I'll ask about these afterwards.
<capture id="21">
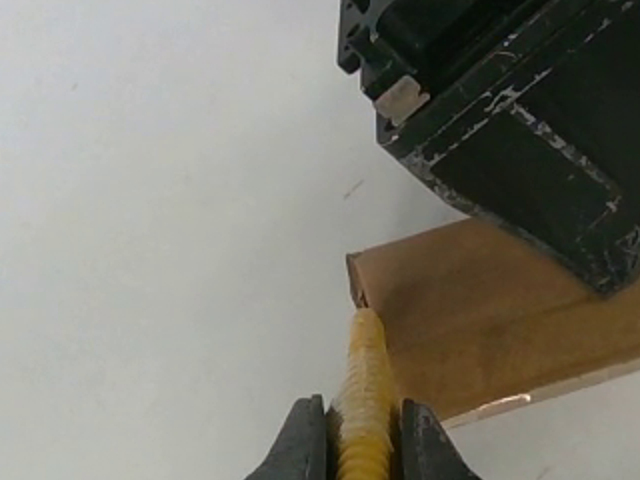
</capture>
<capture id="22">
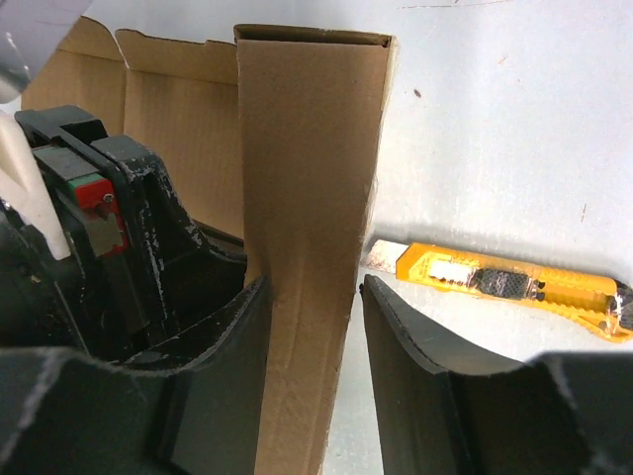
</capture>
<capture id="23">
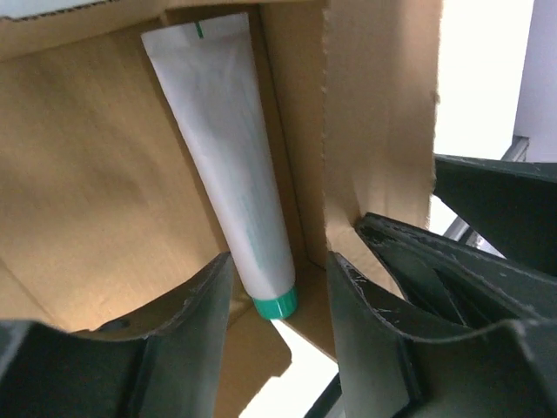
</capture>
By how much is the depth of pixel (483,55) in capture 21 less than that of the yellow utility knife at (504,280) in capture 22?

58 millimeters

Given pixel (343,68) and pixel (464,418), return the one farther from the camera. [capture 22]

pixel (343,68)

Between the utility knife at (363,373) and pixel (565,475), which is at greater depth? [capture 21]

pixel (565,475)

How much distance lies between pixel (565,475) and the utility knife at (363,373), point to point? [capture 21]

161 millimeters

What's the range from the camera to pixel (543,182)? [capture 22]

201 millimeters

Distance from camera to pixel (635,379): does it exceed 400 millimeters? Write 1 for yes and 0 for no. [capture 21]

0

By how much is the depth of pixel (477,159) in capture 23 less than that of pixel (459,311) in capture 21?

61 millimeters

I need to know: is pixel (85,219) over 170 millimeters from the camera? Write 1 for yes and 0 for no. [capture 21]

1

